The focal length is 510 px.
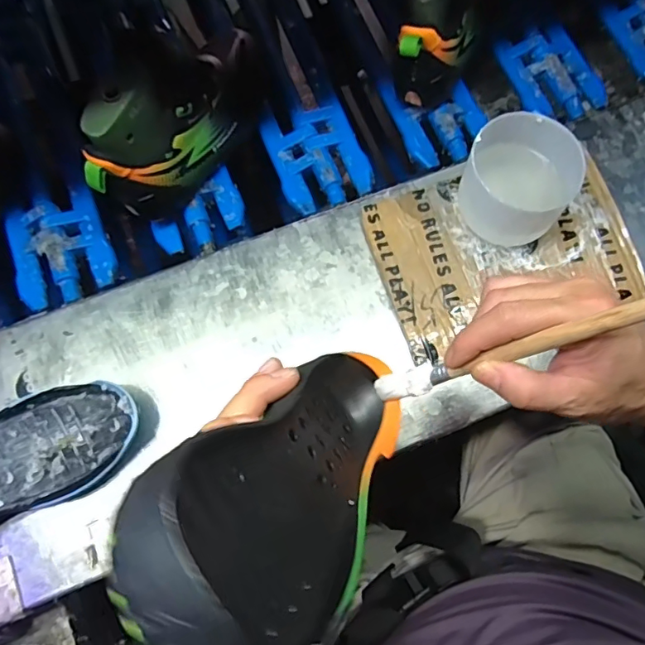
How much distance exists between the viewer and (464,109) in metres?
0.579

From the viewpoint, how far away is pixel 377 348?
1.499 ft

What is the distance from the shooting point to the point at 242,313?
47.6cm

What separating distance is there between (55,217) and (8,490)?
11.06 inches

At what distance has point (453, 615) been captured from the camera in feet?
1.080

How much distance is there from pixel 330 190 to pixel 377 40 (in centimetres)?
22.6

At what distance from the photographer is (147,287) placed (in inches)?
19.35

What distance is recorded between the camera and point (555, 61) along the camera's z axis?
585 millimetres

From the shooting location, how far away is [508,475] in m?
0.555

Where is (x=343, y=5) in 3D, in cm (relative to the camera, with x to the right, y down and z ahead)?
(2.8, -37.4, 64.3)

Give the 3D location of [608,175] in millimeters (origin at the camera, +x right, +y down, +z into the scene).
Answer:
(285, -144, 505)

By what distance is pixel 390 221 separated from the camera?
48.9 centimetres

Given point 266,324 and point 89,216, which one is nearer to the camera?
point 266,324

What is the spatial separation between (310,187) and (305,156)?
3.3 centimetres

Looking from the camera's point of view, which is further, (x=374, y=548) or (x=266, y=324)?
(x=374, y=548)

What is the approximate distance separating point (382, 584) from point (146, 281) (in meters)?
0.345

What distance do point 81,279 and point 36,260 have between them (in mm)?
49

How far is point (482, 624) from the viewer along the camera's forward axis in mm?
305

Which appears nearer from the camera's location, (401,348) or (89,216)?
(401,348)

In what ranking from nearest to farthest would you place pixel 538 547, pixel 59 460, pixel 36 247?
pixel 59 460, pixel 538 547, pixel 36 247

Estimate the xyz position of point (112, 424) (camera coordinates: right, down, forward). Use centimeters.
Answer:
(-17.6, 8.7, 43.6)

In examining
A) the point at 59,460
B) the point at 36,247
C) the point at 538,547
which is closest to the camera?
the point at 59,460

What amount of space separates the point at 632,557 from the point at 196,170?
55.4 cm
